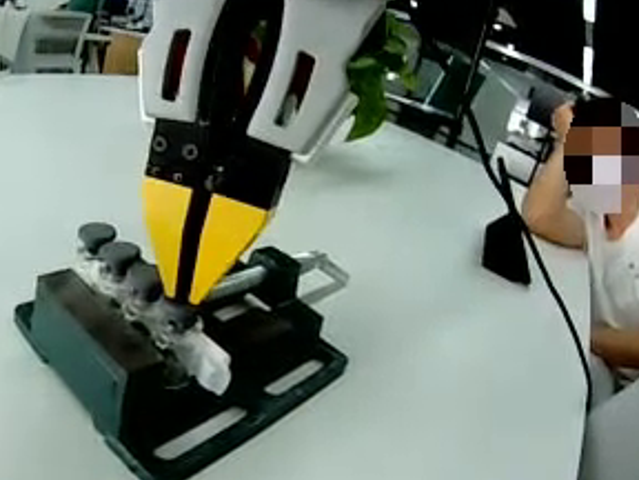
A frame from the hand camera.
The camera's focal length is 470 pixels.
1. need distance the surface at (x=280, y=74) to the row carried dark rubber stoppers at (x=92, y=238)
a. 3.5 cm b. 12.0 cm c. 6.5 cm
b
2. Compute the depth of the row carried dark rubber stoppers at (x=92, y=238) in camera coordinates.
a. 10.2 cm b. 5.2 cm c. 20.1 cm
c
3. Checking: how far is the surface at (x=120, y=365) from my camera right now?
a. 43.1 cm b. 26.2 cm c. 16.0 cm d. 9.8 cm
c
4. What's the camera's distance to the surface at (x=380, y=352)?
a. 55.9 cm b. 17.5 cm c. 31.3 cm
c
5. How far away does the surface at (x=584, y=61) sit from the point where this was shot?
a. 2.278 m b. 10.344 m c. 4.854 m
c
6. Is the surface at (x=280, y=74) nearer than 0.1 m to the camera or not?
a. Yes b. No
b
